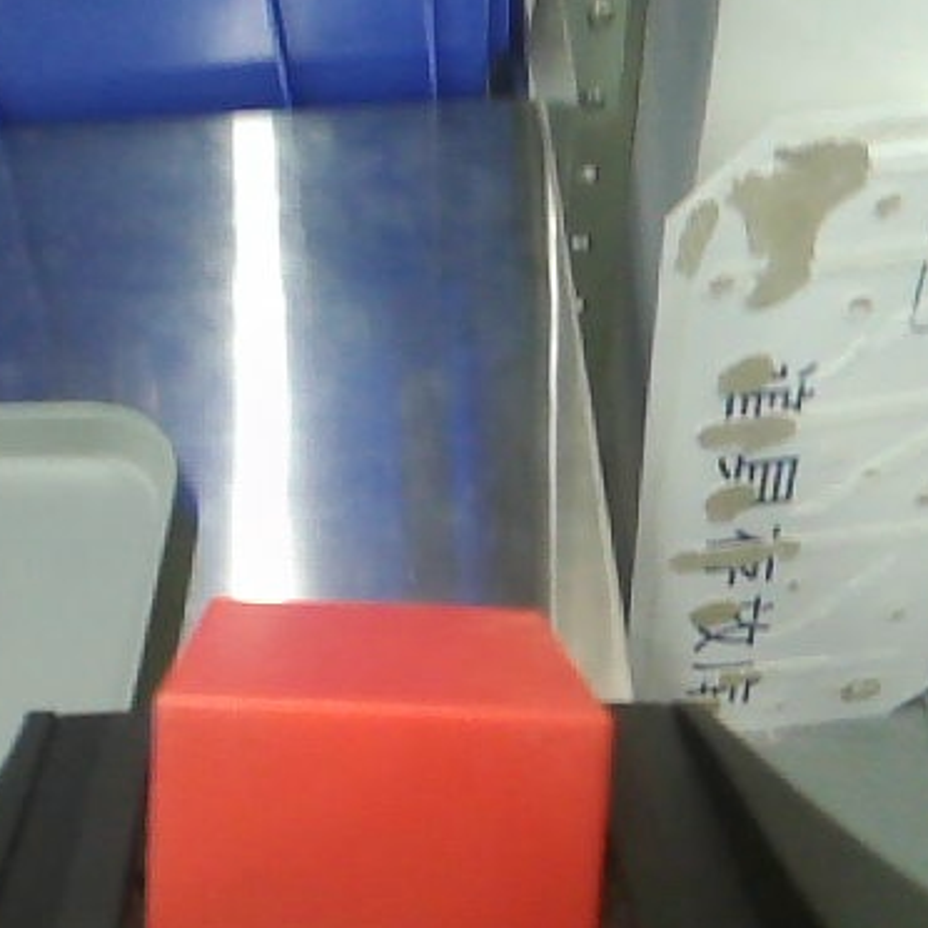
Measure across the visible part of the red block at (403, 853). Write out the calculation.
Real span ≈ 3.2 cm
Edges: (148, 845), (604, 860)
Apparent span = √((604 − 148)² + (860 − 845)²) = 456 px
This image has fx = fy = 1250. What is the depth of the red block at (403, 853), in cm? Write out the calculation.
Depth = focal length × real span ÷ apparent span = 1250 × 3.2 ÷ 456 = 8.8 cm
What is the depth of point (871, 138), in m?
0.767
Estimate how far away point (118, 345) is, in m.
0.441
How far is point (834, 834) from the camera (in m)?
0.088
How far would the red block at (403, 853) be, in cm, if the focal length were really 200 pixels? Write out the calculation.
Depth = focal length × real span ÷ apparent span = 200 × 3.2 ÷ 456 = 1.4 cm
